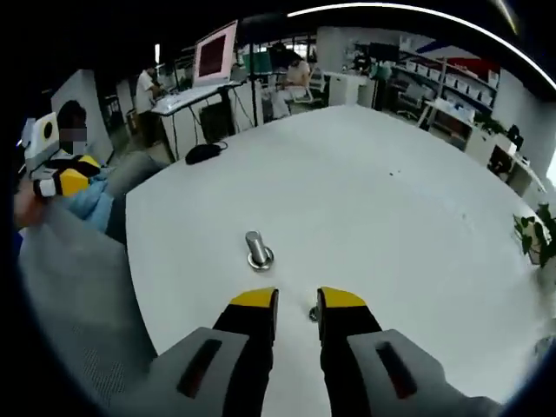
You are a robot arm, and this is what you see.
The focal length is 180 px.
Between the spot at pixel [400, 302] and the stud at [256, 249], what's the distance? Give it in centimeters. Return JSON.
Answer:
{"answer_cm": 21.0}
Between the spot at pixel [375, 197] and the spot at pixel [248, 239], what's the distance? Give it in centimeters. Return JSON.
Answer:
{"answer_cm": 27.0}
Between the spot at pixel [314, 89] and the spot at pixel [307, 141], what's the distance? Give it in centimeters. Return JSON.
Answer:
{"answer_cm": 357.2}
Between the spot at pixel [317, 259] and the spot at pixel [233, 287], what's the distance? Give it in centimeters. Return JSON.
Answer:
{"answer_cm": 12.8}
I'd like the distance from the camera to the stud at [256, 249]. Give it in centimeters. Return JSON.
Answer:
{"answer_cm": 21.7}
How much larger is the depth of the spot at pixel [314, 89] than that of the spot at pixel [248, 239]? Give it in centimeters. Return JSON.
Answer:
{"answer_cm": 306.0}
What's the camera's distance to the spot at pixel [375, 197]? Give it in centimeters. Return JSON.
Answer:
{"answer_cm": 35.0}
